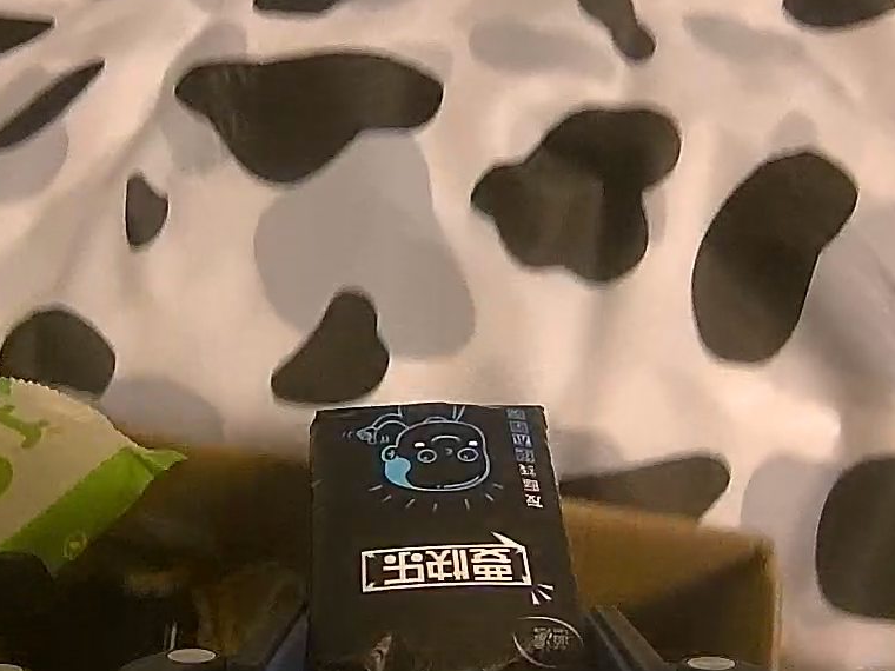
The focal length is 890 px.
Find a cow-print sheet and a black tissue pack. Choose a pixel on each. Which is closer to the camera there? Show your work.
Cow-print sheet: at (893, 171), depth ≈ 26.9 cm
Black tissue pack: at (442, 585), depth ≈ 13.6 cm
Compare the depths: 13.6 < 26.9
Closer: black tissue pack
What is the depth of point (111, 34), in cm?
34.5
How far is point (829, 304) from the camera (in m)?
0.255
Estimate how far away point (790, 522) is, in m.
0.261
